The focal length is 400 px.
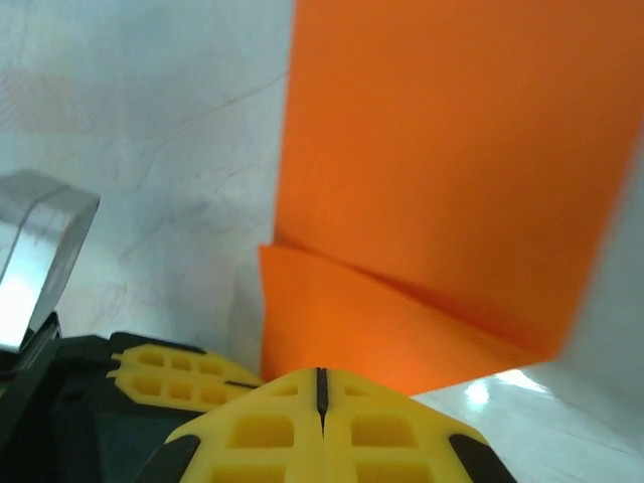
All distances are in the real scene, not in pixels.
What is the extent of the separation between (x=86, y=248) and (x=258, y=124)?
0.194 m

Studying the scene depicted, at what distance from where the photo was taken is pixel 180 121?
183mm

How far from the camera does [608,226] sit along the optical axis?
0.087m

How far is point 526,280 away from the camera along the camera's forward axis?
9.8 centimetres

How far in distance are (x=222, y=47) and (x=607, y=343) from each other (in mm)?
161

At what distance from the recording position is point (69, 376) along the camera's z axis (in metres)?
0.135

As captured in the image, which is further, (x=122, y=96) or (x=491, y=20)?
(x=122, y=96)

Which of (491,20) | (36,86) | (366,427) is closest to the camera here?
(366,427)

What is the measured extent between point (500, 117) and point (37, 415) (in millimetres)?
156

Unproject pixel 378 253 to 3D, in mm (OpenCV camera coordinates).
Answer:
(19, 3, 125)

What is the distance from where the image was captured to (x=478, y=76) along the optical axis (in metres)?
0.099

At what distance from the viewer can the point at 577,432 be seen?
0.096 m

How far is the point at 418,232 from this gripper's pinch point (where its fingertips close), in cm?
5.2

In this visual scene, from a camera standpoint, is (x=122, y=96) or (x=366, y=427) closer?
(x=366, y=427)

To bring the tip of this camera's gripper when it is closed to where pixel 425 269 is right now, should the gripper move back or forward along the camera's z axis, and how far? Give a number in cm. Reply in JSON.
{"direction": "forward", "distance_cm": 2.3}

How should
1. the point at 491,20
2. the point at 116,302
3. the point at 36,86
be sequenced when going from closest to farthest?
the point at 491,20 < the point at 116,302 < the point at 36,86

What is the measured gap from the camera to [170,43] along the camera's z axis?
0.180 metres

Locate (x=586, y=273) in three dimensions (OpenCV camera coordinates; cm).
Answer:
(6.2, 0.7, 9.0)

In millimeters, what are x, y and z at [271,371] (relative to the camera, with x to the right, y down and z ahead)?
(-19, 55, 167)

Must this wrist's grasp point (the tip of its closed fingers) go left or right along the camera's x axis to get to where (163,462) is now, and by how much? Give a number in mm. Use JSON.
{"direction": "left", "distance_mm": 24}

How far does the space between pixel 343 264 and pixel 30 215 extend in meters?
0.090

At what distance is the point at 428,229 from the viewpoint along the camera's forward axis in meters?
0.113

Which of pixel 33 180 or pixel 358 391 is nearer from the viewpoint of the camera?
pixel 358 391

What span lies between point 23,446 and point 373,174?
127mm

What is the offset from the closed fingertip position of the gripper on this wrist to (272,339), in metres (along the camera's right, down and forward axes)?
(-0.020, 0.005, 0.071)

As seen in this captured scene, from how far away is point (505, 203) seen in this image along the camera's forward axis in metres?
0.099

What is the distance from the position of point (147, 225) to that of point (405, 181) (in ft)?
0.513
